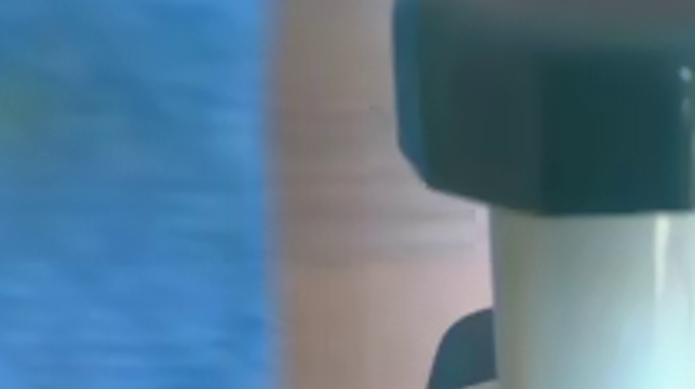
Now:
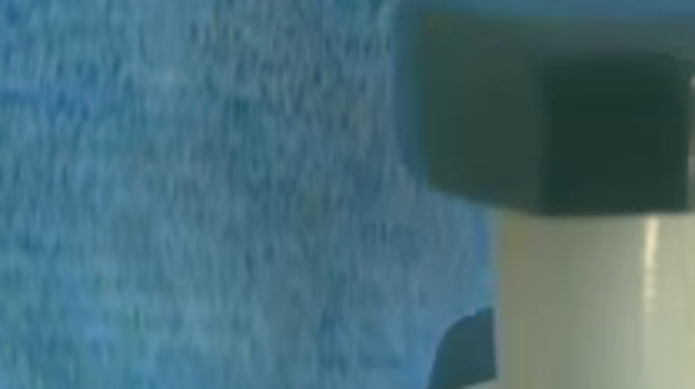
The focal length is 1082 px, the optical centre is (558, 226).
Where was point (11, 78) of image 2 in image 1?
out of view
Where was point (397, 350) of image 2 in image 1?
out of view
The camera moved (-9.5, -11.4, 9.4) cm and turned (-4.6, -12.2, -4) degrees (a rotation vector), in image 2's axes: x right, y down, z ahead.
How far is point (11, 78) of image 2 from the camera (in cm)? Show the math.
Same point in image 1: out of view, so can't triangulate
Estimated depth ~ 20.2 cm
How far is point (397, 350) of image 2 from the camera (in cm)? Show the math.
Same point in image 1: out of view, so can't triangulate
Estimated depth ~ 22.0 cm
